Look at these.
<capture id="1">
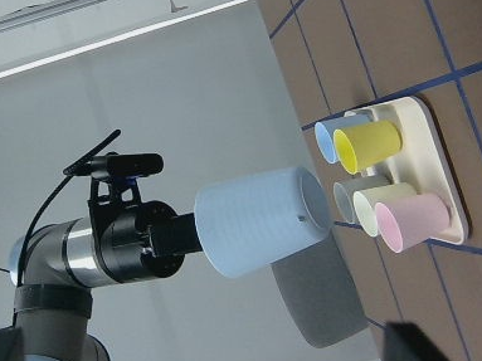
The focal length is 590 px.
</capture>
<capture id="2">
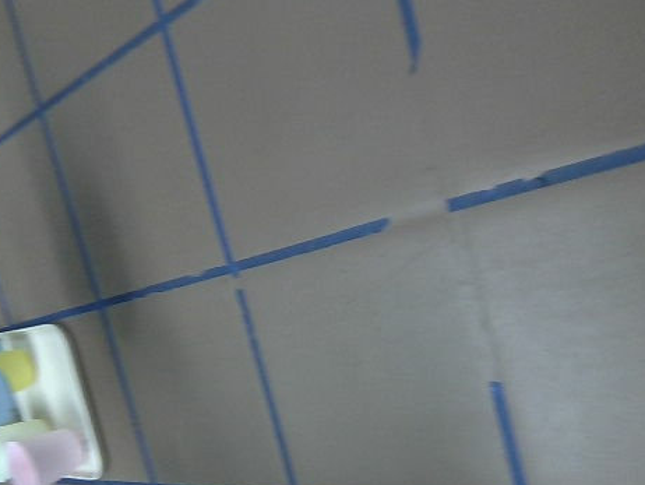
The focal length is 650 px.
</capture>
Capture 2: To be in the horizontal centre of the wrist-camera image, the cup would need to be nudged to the right.
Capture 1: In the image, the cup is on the right.
